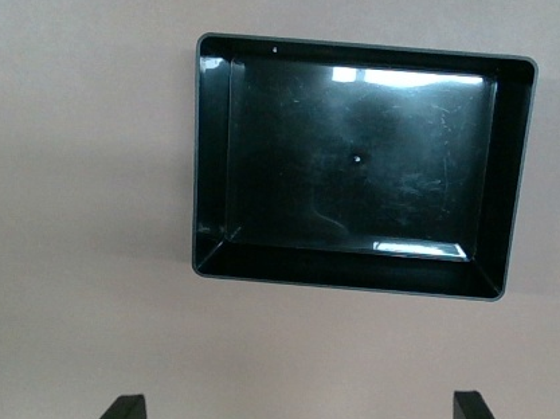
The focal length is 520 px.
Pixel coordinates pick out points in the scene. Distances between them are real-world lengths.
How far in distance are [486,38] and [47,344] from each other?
2.171ft

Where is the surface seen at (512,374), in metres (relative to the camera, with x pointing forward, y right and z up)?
(0.622, 0.291, -0.207)

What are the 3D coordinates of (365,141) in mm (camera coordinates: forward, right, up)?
(595, 100, 78)

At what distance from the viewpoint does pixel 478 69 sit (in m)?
0.55

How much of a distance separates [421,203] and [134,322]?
39.1cm

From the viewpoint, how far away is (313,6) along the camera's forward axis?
1.883 ft

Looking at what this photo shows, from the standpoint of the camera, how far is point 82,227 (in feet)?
2.19

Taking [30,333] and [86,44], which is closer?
[86,44]

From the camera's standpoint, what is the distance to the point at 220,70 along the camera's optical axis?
569 mm

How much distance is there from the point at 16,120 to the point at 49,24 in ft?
0.39

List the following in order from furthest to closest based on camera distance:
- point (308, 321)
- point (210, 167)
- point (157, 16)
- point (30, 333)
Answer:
1. point (30, 333)
2. point (308, 321)
3. point (157, 16)
4. point (210, 167)

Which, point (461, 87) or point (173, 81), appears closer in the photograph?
point (461, 87)

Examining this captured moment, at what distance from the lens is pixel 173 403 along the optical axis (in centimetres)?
69.9

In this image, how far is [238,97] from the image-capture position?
23.90 inches

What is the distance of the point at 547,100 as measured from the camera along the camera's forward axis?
555mm

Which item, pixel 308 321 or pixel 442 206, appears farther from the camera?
pixel 308 321

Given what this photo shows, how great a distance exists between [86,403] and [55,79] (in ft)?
1.37

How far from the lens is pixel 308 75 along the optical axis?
1.934ft

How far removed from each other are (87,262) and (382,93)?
41.7 centimetres

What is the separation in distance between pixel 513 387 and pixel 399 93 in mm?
393

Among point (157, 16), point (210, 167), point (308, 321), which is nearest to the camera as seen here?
point (210, 167)

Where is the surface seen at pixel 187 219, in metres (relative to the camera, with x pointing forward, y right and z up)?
(0.647, -0.111, -0.012)

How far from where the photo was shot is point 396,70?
57.3 centimetres
